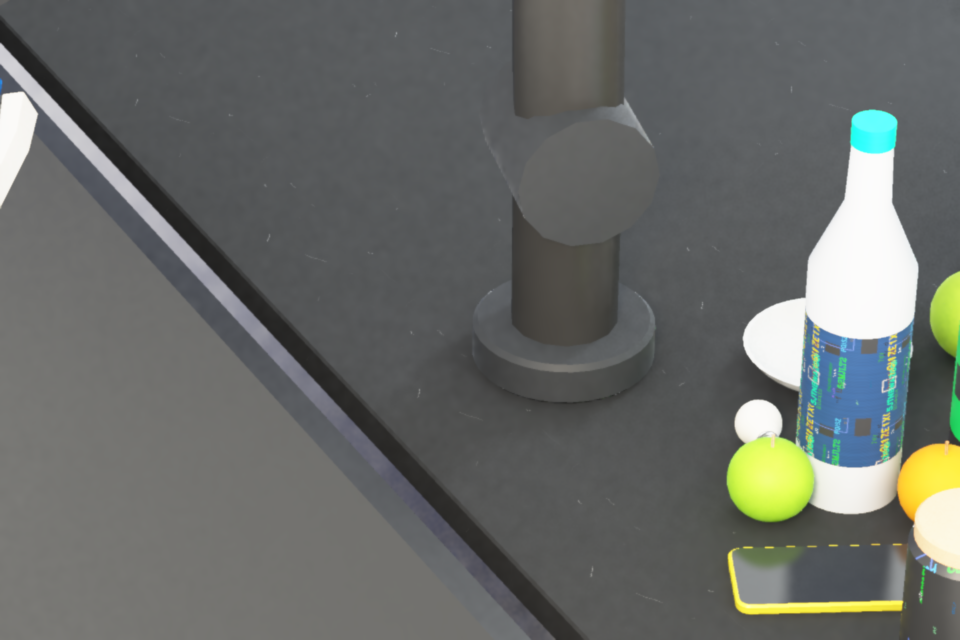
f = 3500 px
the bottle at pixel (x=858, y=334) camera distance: 2.42 meters
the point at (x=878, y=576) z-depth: 2.42 meters
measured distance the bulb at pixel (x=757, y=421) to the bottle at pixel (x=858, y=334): 0.16 meters
